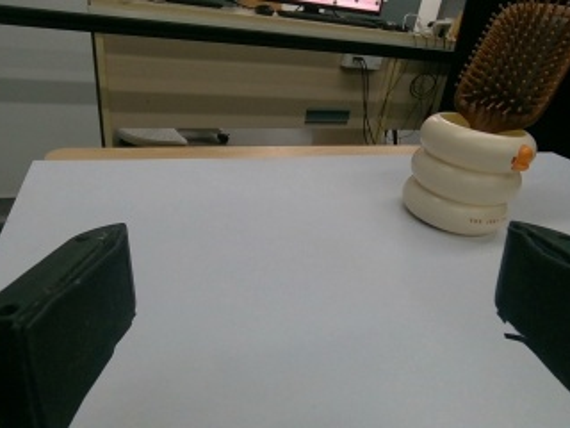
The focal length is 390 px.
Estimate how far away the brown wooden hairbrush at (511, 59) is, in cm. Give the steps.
True size ≈ 8.0 cm
Opposite edges: (480, 41), (556, 85)
Size in the image = √((556 − 480)² + (85 − 41)²) = 88 px
Depth = focal length × true size ÷ size in the image = 390 × 8.0 ÷ 88 = 35.5 cm
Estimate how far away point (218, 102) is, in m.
1.481
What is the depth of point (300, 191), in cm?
41.9
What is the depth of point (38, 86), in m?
1.214
